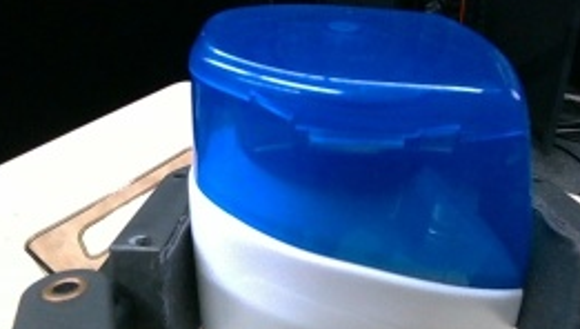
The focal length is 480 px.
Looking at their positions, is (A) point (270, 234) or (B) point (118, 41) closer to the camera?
(A) point (270, 234)

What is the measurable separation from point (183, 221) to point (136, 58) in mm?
1036

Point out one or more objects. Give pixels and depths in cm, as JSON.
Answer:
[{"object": "cap", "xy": [361, 154], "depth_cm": 6.0}]

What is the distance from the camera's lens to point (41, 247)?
1.102 feet

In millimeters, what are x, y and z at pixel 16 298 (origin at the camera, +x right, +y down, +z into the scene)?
(-221, 109, 397)

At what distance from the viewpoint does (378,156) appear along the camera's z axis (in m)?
0.06

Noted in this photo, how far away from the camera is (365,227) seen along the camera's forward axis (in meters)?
0.06

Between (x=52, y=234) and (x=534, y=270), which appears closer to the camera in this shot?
(x=534, y=270)

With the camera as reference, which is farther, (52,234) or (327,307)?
(52,234)

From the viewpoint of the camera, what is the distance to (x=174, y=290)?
0.244 ft

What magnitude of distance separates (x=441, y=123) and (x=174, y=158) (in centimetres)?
36.3

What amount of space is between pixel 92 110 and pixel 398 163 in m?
1.02

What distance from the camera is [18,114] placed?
2.893 feet

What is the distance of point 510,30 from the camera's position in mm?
1466

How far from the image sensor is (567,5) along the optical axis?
1.19m

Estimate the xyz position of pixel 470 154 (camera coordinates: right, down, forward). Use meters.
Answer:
(0.023, -0.001, 0.062)

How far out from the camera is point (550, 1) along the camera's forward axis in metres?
1.25

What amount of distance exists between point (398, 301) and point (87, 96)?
3.314 ft
